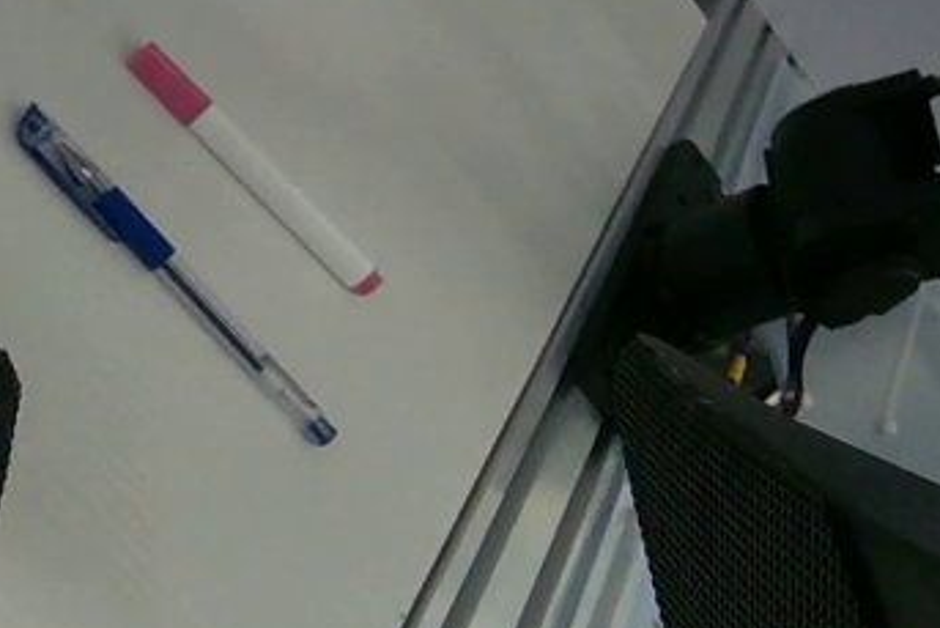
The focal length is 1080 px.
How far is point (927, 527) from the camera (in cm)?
8.3
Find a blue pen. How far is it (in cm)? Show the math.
Location: (45, 143)
Edge pixels: (19, 118), (335, 434)
Apparent size = √((335 − 19)² + (434 − 118)²) = 447 px
True size ≈ 14.9 cm
Depth = focal length × true size ÷ apparent size = 1080 × 14.9 ÷ 447 = 36.0 cm
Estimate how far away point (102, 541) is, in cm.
30.9
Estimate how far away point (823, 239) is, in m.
0.43
